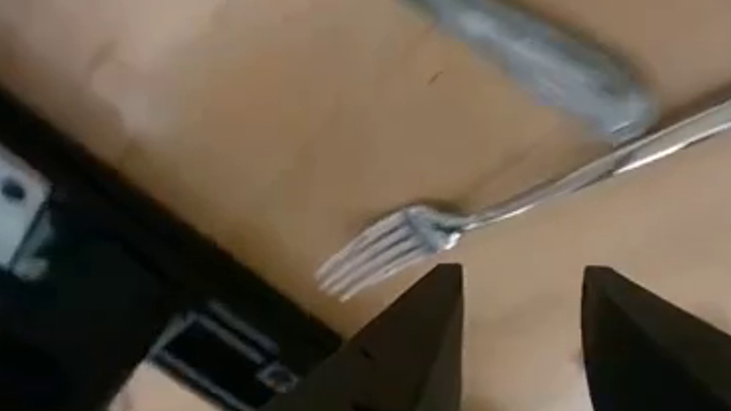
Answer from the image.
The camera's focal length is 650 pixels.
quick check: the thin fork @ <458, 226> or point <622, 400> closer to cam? point <622, 400>
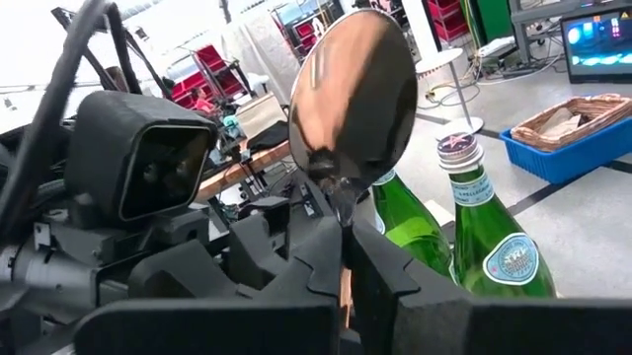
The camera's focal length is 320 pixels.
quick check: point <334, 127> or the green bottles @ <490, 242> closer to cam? point <334, 127>
